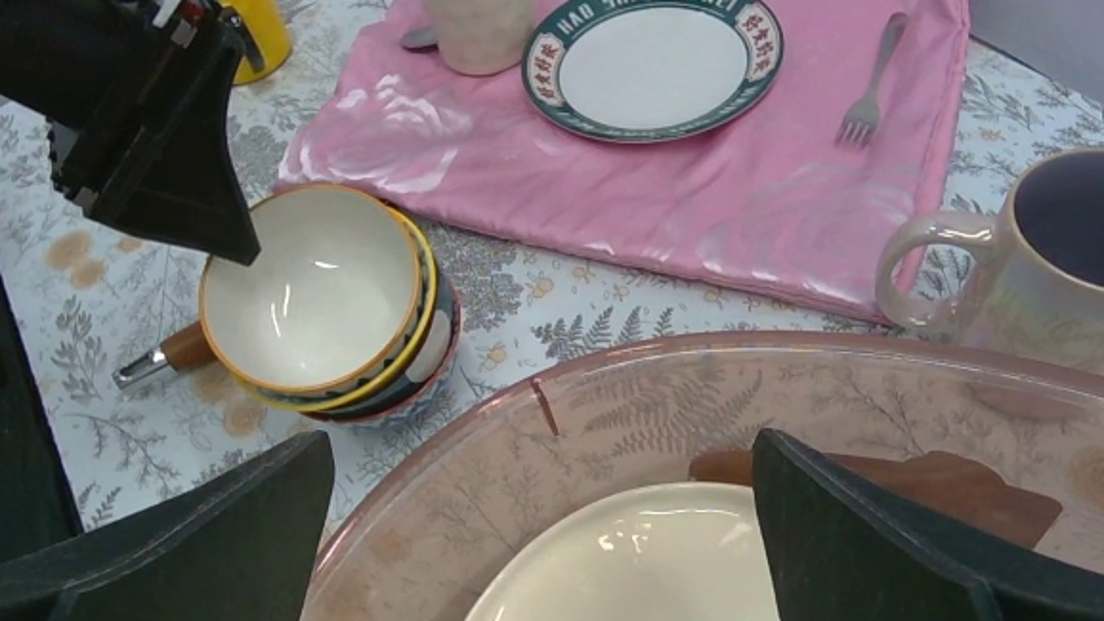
- Quick one: is the small bowl near (x=302, y=320) under 20 cm wide? True or false?
= True
- For this image, determine the depth of the small bowl near (x=302, y=320). Report lengths in centimetres.
= 39.1
